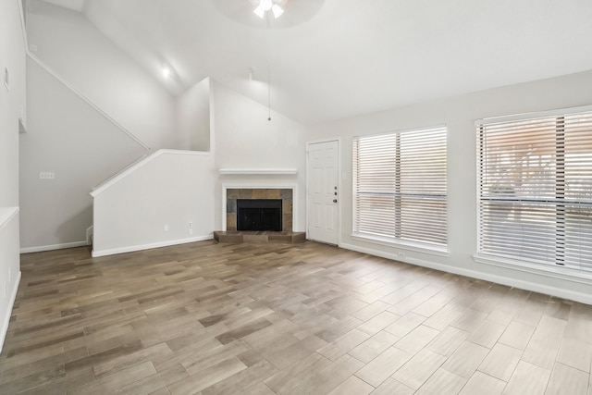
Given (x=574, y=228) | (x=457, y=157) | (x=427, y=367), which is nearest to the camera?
(x=427, y=367)

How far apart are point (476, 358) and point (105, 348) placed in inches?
107

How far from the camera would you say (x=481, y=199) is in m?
3.71

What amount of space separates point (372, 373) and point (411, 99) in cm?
361

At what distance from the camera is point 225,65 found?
208 inches

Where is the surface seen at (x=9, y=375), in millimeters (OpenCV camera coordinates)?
(-1854, 1150, 1883)

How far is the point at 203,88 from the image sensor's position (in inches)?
249

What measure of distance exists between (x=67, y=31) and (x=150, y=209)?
4.33 metres

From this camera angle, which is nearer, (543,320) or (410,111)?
(543,320)

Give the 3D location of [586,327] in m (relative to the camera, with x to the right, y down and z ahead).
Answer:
(2.50, 1.12, 2.50)

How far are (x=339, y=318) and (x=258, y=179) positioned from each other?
400cm

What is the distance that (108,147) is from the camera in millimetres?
5871

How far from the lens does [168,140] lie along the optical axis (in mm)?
7516

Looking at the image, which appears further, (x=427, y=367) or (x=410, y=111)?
(x=410, y=111)

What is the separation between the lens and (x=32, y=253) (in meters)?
5.09

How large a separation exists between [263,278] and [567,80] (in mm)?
4044

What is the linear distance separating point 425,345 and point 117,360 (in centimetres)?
226

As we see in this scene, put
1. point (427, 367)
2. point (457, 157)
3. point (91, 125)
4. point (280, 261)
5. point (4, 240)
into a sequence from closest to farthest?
1. point (427, 367)
2. point (4, 240)
3. point (457, 157)
4. point (280, 261)
5. point (91, 125)

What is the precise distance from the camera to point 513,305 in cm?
294

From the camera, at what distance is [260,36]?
4113 mm

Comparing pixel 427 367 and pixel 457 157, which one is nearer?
pixel 427 367

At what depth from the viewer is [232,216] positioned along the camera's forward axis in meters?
6.25

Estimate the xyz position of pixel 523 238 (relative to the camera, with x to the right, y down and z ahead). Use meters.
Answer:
(2.68, 0.48, 3.43)
